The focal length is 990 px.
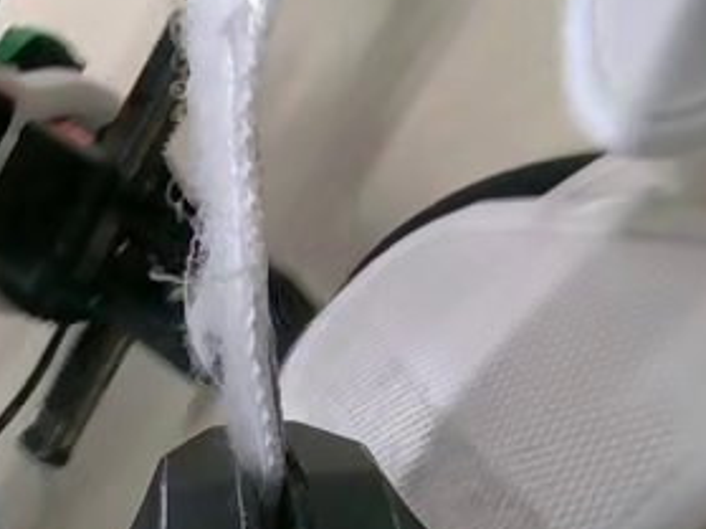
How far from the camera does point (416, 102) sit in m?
0.297

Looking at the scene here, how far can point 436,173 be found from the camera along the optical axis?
0.276 meters

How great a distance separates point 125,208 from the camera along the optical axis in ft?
0.778

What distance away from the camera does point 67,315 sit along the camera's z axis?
0.255 metres

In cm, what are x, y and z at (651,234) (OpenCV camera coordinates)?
(4.6, -0.4, 16.5)

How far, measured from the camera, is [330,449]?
0.083 m

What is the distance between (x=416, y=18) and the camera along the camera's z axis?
0.314m

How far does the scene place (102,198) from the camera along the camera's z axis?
0.232m

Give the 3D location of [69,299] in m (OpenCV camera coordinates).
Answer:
(-0.071, 0.009, 0.239)

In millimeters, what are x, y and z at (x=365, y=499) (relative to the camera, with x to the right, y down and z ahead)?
(1, 18, 76)

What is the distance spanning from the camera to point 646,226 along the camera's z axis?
0.167 meters

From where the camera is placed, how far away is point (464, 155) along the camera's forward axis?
269mm
